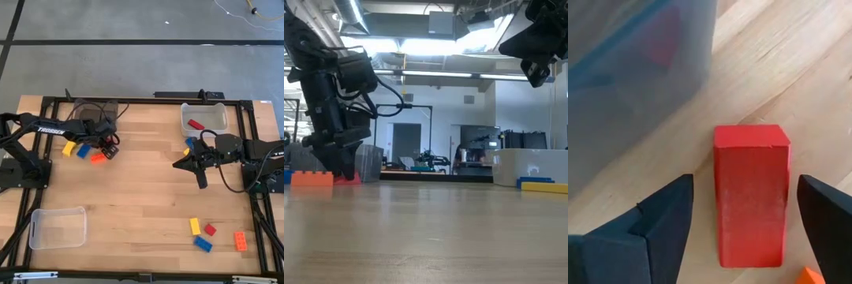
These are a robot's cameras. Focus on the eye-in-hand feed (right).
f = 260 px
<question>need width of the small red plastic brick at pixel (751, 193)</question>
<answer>About 2.9 cm</answer>
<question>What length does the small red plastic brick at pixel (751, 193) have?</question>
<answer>About 6.4 cm</answer>
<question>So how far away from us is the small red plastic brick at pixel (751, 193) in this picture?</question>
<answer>About 10.5 cm</answer>
